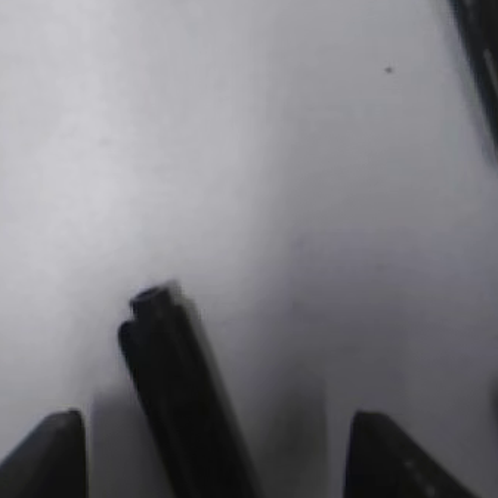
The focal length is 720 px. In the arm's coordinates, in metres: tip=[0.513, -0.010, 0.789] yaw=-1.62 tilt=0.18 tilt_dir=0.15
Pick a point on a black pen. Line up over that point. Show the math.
Black pen: pixel (194, 445)
Where the gripper would land: (212, 442)
Gap right in the image ≈ -0.004 m
Gap up in the image ≈ -0.001 m
Image right, in the arm's axes = (cos(yaw), sin(yaw)) = (cos(-1.62), sin(-1.62)) = (-0.049, -0.999)
Image up, in the arm's axes = (-sin(yaw), cos(yaw)) = (0.999, -0.049)
Move = gap right × image right + gap up × image up = -0.004 × (-0.049, -0.999) + (-0.001) × (0.999, -0.049) = (-0.001, 0.004) m
New position = tip + move = (0.513, -0.010) + (-0.001, 0.004) = (0.512, -0.006) m
Length of the move = √((-0.001)² + 0.004²) = 0.004 m
Lined up to begin with (within 0.02 m)? 0.004 < 0.02, so yes
